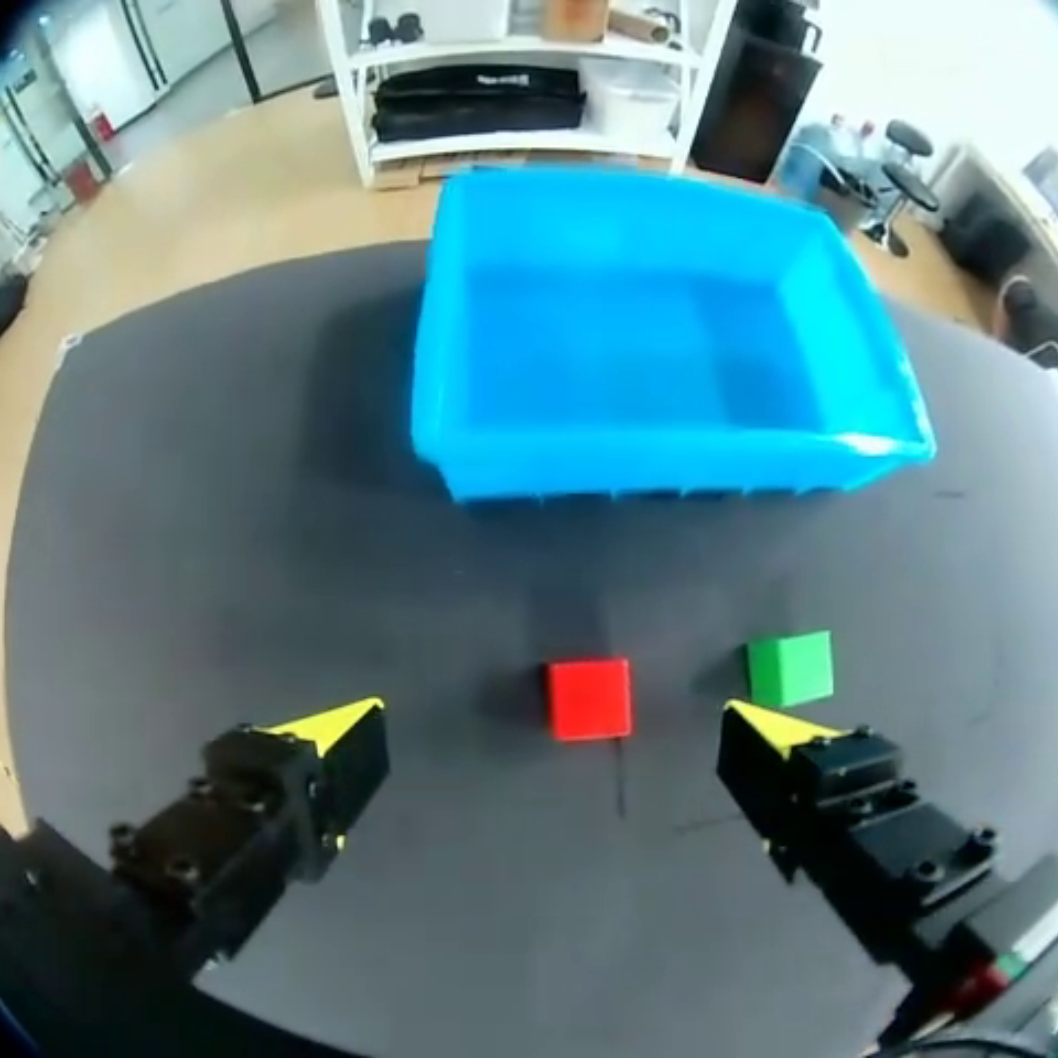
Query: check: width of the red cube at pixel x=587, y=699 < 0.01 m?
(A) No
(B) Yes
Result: (A)
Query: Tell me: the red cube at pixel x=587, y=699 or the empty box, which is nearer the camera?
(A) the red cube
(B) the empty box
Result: (A)
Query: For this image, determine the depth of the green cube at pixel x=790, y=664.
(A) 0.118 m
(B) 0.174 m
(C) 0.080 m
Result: (B)
